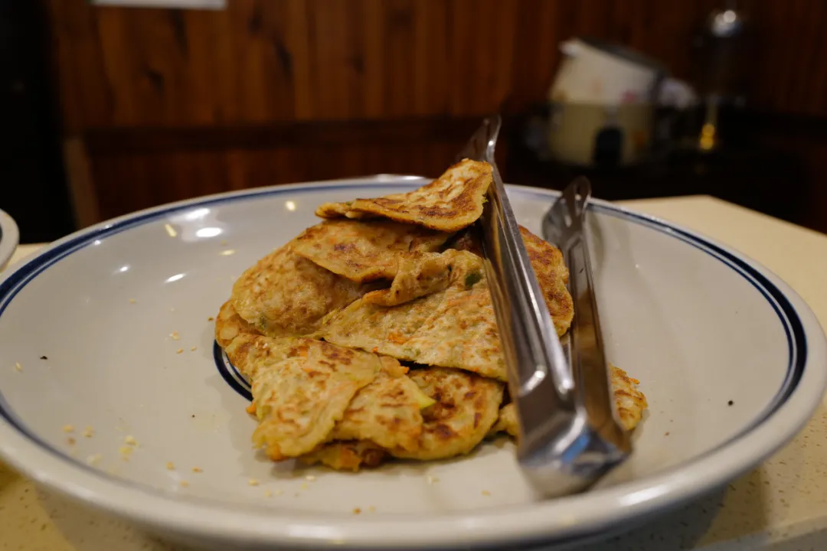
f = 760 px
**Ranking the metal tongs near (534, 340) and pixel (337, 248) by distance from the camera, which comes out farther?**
That's pixel (337, 248).

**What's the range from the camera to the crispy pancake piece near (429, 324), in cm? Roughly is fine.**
Somewhere near 35 centimeters.

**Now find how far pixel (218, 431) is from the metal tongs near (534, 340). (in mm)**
Around 137 millimeters.

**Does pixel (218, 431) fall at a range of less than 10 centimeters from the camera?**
no

